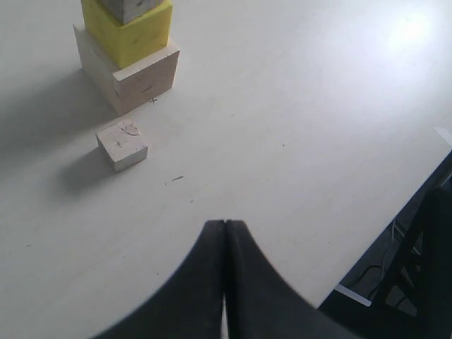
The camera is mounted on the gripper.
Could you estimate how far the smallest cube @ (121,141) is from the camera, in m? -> 0.371m
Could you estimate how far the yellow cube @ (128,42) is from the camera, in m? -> 0.326m
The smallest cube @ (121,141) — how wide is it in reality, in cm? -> 4.1cm
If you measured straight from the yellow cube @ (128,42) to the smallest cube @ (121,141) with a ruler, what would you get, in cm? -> 10.3cm
